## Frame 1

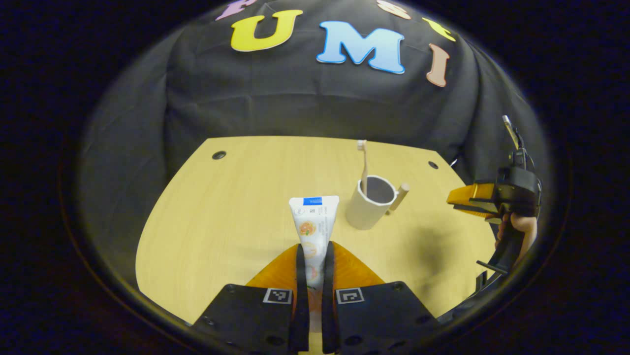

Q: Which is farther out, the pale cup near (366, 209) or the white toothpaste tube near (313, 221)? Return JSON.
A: {"estimate": "pale cup"}
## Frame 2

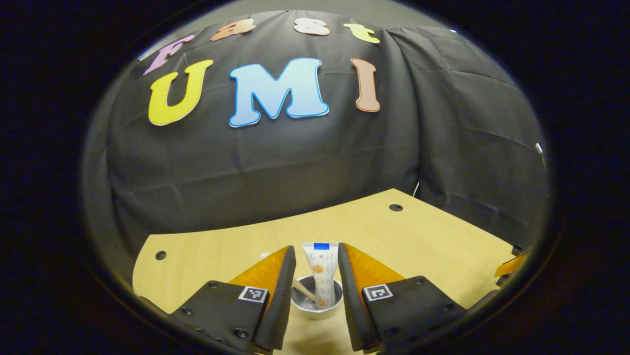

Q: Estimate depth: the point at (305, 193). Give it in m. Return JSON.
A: {"estimate_m": 0.696}
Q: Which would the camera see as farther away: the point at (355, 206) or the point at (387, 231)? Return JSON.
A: {"estimate": "point at (355, 206)"}
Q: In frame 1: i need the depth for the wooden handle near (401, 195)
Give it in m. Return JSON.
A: {"estimate_m": 0.335}
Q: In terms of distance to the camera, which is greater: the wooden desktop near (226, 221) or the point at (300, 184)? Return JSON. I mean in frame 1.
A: {"estimate": "point at (300, 184)"}
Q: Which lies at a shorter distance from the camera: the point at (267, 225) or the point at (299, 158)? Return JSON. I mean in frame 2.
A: {"estimate": "point at (267, 225)"}
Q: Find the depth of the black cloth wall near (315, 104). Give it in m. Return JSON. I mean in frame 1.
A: {"estimate_m": 0.636}
